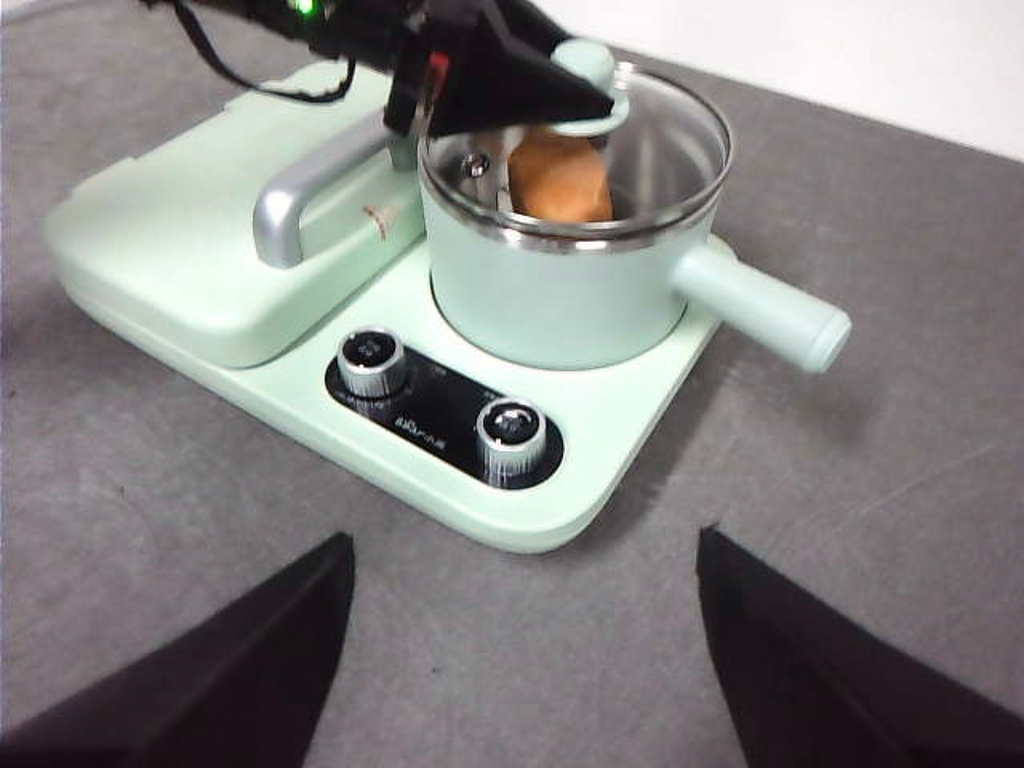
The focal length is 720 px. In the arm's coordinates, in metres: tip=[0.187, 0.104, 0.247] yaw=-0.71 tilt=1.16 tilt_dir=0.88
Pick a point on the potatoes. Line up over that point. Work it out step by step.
Potatoes: at (560, 176)
Going straight down, the gripper lands: below the picture
Gap right in the picture ≈ 0.013 m
Gap up in the picture ≈ 0.261 m
Picture right, in the arm's axes = (cos(yaw), sin(yaw)) = (cos(-0.71), sin(-0.71)) = (0.758, -0.652)
Picture up, in the arm's axes = (-sin(yaw), cos(yaw)) = (0.652, 0.758)
Move = gap right × picture right + gap up × picture up = 0.013 × (0.758, -0.652) + 0.261 × (0.652, 0.758) = (0.180, 0.189) m
Target = tip + move = (0.187, 0.104) + (0.180, 0.189) = (0.367, 0.293) m
Length of the move = √(0.180² + 0.189²) = 0.261 m
Already lined up (within 0.02 m)? 0.261 ≥ 0.02, so no
